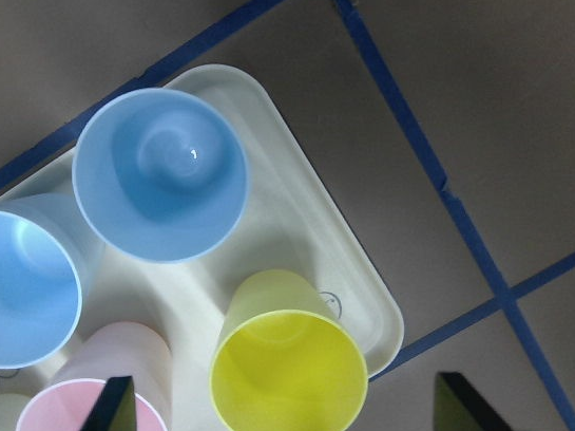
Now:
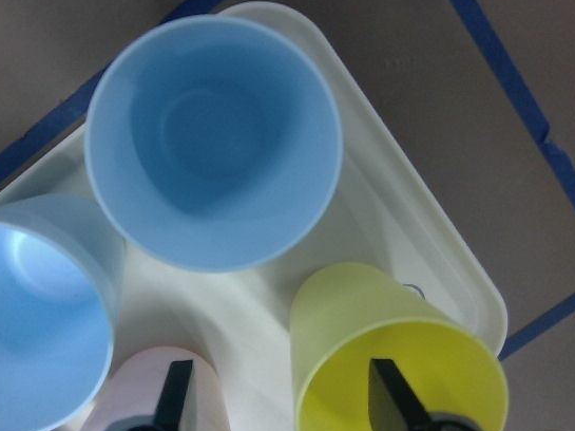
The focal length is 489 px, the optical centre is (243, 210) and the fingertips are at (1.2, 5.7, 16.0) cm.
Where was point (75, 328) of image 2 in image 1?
[58, 298]
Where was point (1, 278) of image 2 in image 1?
[7, 254]
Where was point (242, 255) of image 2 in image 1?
[182, 252]
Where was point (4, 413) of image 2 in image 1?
[0, 351]
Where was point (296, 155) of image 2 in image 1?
[230, 185]
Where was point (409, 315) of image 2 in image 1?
[297, 309]
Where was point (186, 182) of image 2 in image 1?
[154, 194]
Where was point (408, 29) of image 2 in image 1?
[337, 92]
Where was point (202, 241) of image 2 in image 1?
[153, 240]
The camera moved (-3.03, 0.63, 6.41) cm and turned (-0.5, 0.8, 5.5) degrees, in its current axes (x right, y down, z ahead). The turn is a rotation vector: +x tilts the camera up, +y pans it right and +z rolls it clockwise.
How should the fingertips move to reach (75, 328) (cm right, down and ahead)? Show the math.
Match in image 1: (58, 298)
Lens distortion: small
Corrected for the turn = (58, 298) rotated by (0.5, -0.8, -5.5) degrees = (60, 312)
Parallax in y = 312 - 328 = -16 px
Pixels from centre = 312 - 210 = 102 px
Depth = (focal length * move down - pixels from centre * move ahead) / parallax = (489 * 0.63 - 102 * 6.41) / (-16) = (308.07 - 653.82) / (-16) = -345.75 / (-16) = 21.6 cm
Right of the camera = (x - centre x) * depth / focal length = (75 - 243) * 21.6 / 489 = -7.4 cm
Down from the camera = (y - centre y) * depth / focal length = (328 - 210) * 21.6 / 489 = 5.2 cm
From the fingertips = (right, down, depth) - fingertips = (-7.4, 5.2, 21.6) - (1.2, 5.7, 16.0) = (-8.6, -0.5, 5.6) cm
Would the fingertips close on that exact spot? no
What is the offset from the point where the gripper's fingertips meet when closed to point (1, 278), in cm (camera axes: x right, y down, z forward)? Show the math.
Match in image 1: (7, 254)
Lens distortion: small
Corrected for the turn = (7, 254) rotated by (0.5, -0.8, -5.5) degrees = (4, 273)
Parallax in y = 273 - 278 = -5 px, too small to triangulate
Estimated depth ~ 22.0 cm
Right of the camera = (x - centre x) * depth / focal length = (1 - 243) * 22.0 / 489 = -10.9 cm
Down from the camera = (y - centre y) * depth / focal length = (278 - 210) * 22.0 / 489 = 3.1 cm
From the fingertips = (right, down, depth) - fingertips = (-10.9, 3.1, 22.0) - (1.2, 5.7, 16.0) = (-12.1, -2.6, 6.0) cm
Would the fingertips close on that exact spot? no
